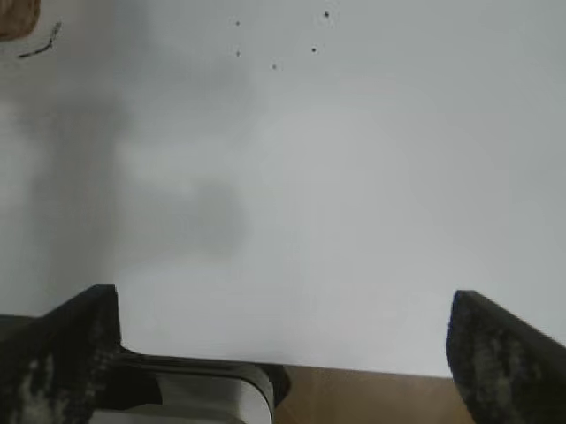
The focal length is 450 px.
**Please identify which of pixel x=258, y=194 and pixel x=78, y=389 is nearest the camera.**
pixel x=78, y=389

**Is pixel x=534, y=230 less than 0.9 metres out from the lens? (Y/N)**
Y

**Between pixel x=462, y=343 and pixel x=534, y=230, what's the distance (m)? Digits only.**
0.279

**distance camera pixel x=462, y=343
I need it in m. Digits only.**
0.114

**What's the distance from my viewpoint to pixel x=147, y=115 (m)? Digits only.**
0.393

**What's the 3D distance pixel x=147, y=115 to pixel x=145, y=233 (m)? Digits only.**
0.107

**How far back from the lens is pixel x=102, y=208 (m)? Digits only.**
0.365

